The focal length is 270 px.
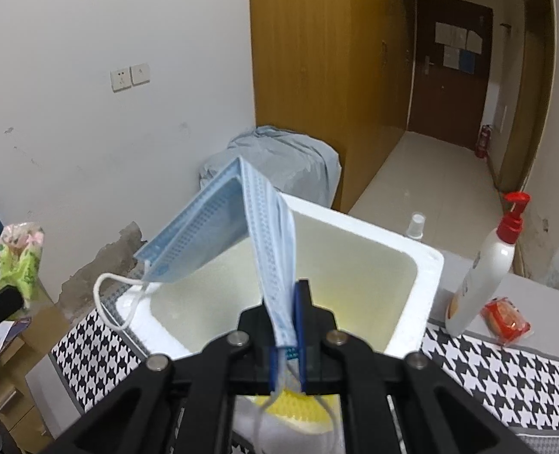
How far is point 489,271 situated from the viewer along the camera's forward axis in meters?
0.21

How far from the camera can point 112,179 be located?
90.6 centimetres

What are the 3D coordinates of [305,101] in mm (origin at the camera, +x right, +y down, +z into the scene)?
(139, -669, 1287)

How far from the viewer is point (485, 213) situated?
66.70 inches

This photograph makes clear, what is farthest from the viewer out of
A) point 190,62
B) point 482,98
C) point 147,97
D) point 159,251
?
point 482,98

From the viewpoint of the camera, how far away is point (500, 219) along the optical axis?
161.8cm

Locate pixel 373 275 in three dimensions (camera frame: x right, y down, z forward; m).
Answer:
(0.077, 0.040, 0.205)

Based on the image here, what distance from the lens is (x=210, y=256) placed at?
153 millimetres

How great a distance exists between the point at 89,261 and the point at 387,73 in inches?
88.32

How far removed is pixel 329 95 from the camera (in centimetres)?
119.5

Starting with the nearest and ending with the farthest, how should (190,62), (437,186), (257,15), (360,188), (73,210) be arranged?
(73,210)
(190,62)
(257,15)
(360,188)
(437,186)

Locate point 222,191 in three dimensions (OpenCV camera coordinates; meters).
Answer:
(-0.029, -0.018, 0.131)

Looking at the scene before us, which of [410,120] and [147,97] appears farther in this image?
[410,120]

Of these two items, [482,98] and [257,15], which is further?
[482,98]

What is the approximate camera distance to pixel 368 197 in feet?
6.31

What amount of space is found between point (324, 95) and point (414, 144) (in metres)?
2.20

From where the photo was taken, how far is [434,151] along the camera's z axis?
2.68m

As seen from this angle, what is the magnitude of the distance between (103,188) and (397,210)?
1818mm

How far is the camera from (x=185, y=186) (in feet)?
4.14

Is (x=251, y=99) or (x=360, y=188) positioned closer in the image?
(x=251, y=99)

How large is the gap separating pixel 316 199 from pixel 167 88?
2.903ft

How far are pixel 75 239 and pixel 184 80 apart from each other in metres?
0.84

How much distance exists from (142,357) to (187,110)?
1116 mm
